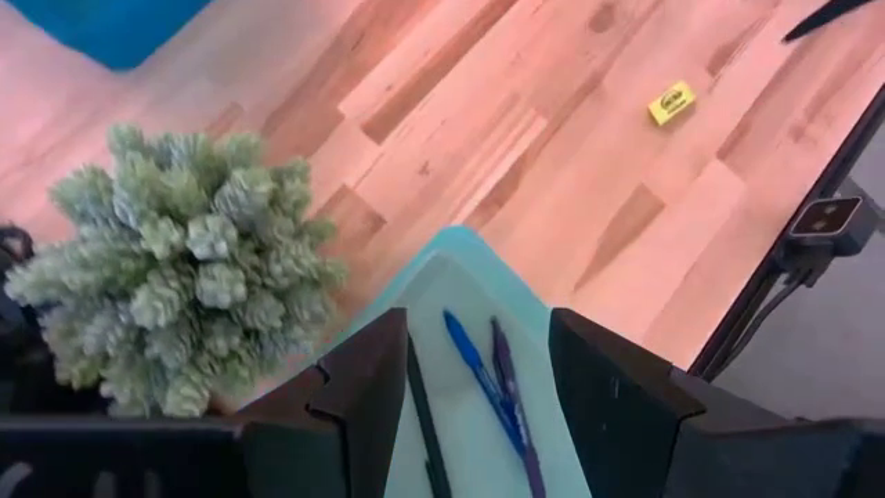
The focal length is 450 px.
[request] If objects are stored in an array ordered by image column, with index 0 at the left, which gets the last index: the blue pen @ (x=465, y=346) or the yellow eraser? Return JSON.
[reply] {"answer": "the yellow eraser"}
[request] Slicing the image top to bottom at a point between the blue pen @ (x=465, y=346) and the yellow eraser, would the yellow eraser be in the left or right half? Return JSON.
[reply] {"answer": "right"}
